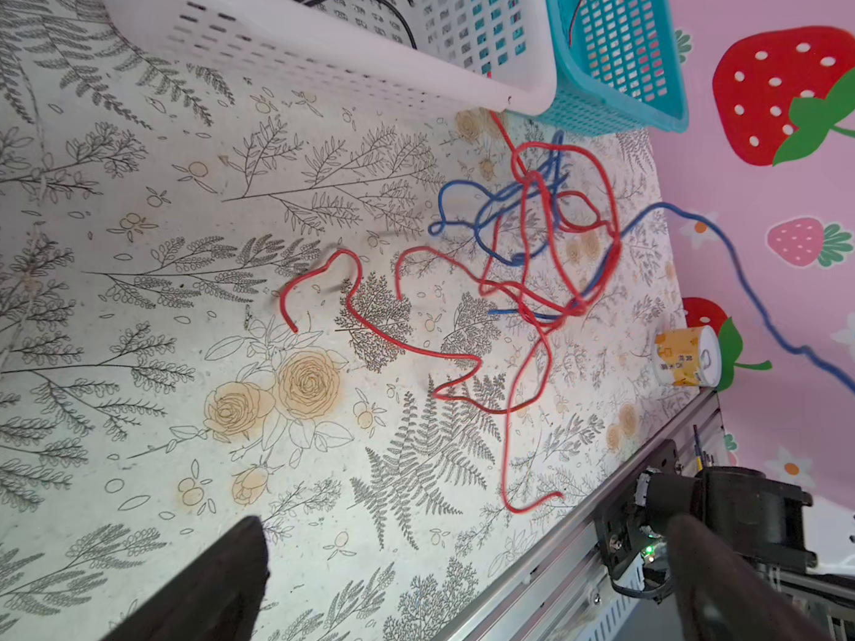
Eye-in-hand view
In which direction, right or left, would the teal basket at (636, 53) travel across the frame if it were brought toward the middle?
Left
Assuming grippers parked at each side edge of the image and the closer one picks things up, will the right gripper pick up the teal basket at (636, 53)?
Yes
